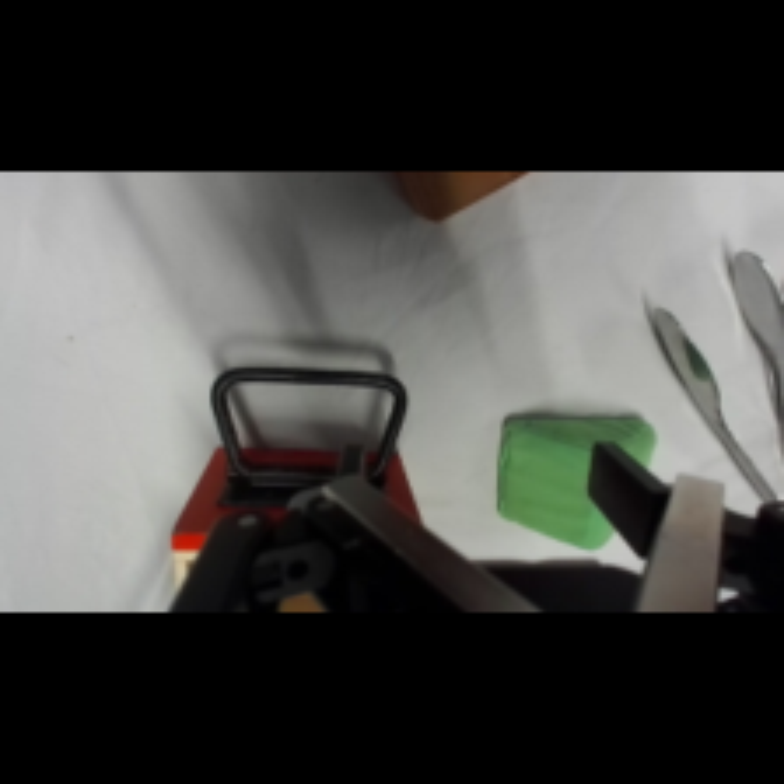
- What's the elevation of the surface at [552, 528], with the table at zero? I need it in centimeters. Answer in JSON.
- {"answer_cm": 3.4}
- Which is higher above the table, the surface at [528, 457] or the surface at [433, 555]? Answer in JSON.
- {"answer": "surface at [433, 555]"}
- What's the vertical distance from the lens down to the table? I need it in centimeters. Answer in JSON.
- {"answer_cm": 24.1}
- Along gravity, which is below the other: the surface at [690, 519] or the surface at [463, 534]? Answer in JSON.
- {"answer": "surface at [463, 534]"}
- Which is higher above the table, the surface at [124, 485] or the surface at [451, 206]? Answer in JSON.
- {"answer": "surface at [451, 206]"}
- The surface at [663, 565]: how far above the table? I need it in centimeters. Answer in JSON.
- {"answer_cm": 18.9}
